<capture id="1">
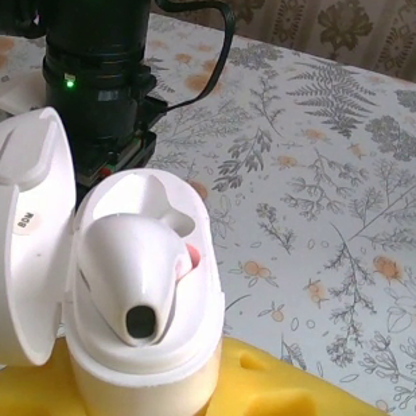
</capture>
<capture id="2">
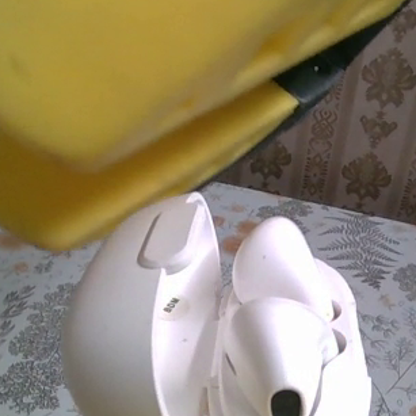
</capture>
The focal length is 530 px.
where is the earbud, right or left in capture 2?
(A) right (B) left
A
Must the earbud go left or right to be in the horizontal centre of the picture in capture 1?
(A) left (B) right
B
